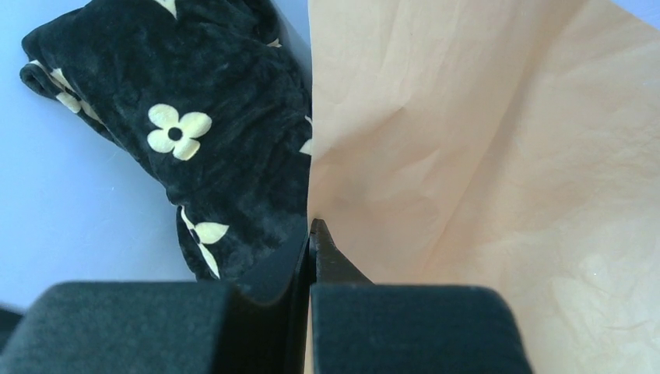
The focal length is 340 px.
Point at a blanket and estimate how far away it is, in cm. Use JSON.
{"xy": [173, 73], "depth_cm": 50.0}
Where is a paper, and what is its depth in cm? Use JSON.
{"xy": [484, 183], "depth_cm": 25.3}
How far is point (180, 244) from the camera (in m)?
0.664
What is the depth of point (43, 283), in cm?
54.1
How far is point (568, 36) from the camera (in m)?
0.214
